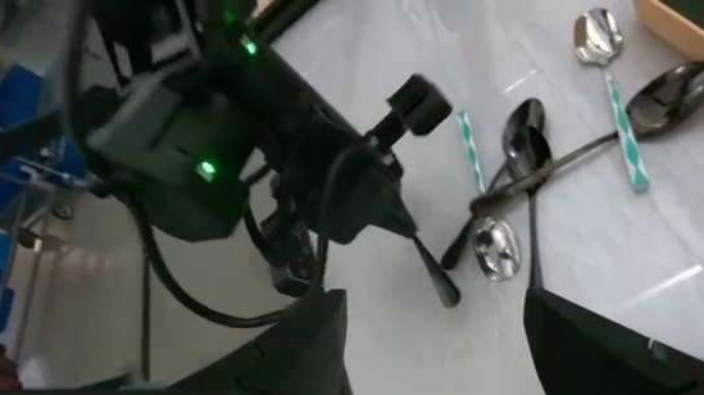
Q: If you stood in front of the camera looking at it, would the silver spoon at (599, 39) be on your left?
A: yes
Q: Would panning the wrist camera slightly left bring the silverware at (667, 101) nearer the image centre?
A: no
